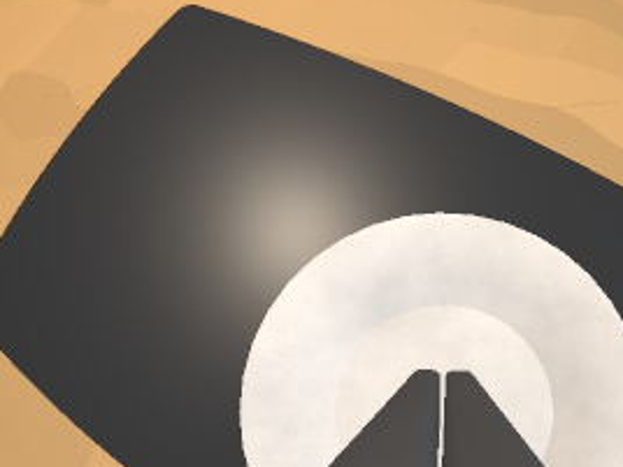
the plate @ column 442, row 324 distance from viewpoint - 188 mm
measured distance the plate @ column 442, row 324 to the point at column 224, row 82 - 166 mm
the point at column 228, row 89 depth beyond the point at column 384, row 354 - 68 mm
